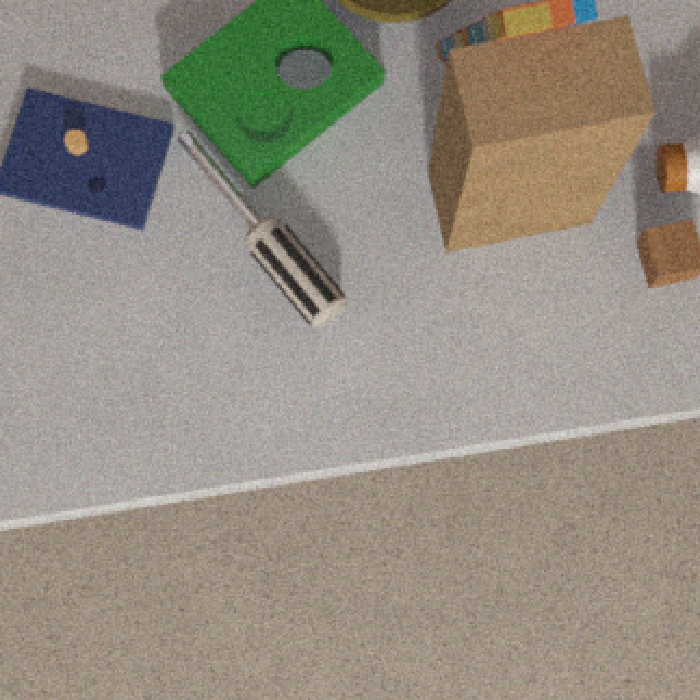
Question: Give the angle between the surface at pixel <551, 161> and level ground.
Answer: Approx. 90°.

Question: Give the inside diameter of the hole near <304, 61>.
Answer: Approx. 1.4 inches.

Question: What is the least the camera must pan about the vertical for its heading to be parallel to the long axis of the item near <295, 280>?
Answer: Approx. 41°.

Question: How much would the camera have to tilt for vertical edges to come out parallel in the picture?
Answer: Approx. 79°.

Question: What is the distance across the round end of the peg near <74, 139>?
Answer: Approx. 0.5 inches.

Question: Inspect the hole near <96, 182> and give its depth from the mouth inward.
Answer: Approx. 0.3 inches.

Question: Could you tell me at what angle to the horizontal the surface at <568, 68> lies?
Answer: Approx. 0°.

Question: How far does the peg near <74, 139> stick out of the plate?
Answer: Approx. 0.4 inches.

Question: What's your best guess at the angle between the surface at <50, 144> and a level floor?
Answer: Approx. 0°.

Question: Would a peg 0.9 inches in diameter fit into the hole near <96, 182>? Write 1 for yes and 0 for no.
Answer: 0

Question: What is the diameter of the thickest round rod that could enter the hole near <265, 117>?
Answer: Approx. 1.4 inches.

